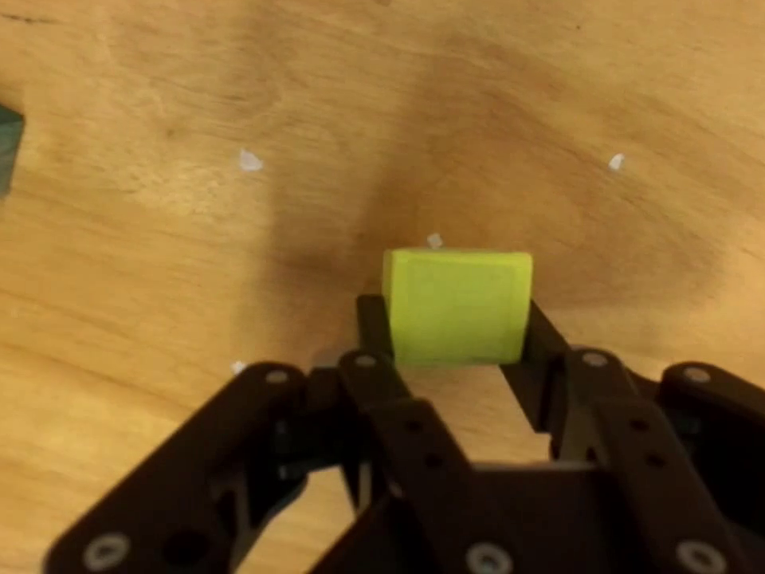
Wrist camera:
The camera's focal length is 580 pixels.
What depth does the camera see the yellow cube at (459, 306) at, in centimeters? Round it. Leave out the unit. 15
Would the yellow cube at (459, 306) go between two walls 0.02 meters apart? No
